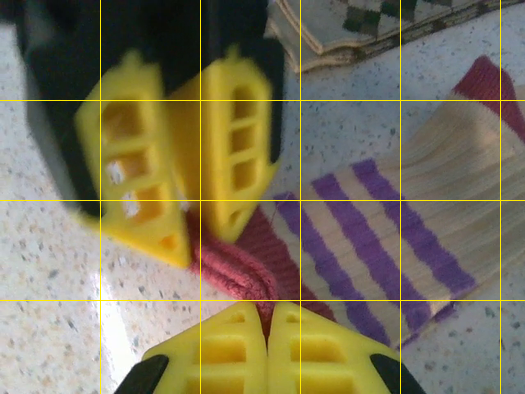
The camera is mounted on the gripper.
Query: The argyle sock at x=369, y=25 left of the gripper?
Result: No.
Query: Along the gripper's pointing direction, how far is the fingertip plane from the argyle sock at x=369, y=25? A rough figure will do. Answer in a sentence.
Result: The axial distance from the jaws to the argyle sock at x=369, y=25 is 16 cm.
